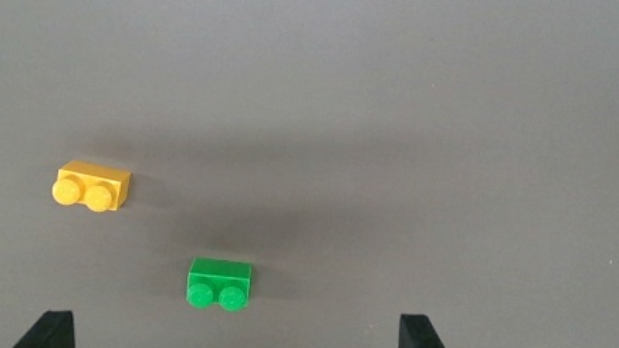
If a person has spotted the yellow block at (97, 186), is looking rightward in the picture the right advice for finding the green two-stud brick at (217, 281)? yes
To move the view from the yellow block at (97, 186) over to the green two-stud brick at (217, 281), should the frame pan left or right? right
